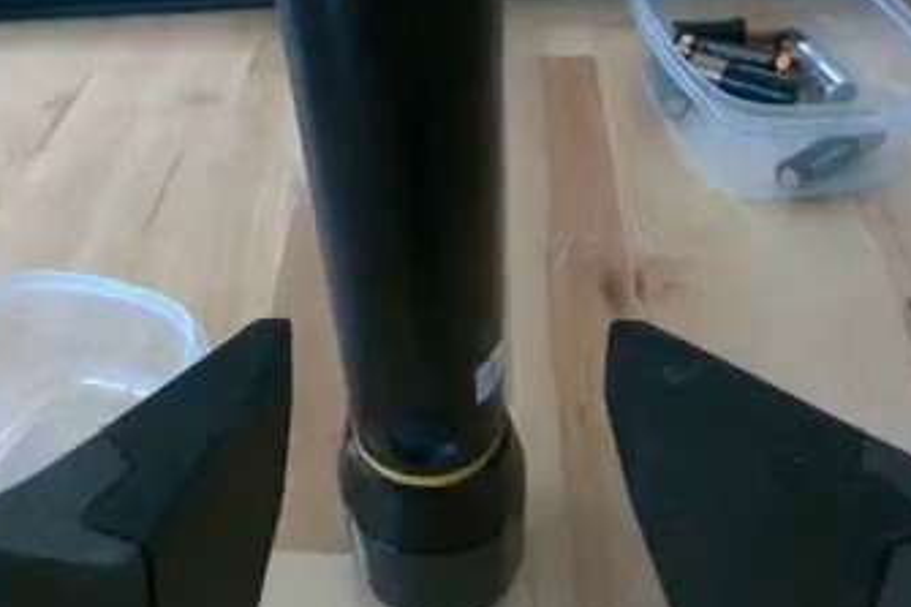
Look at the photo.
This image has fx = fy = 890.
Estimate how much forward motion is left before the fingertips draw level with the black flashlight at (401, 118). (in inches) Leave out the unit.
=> 1.9
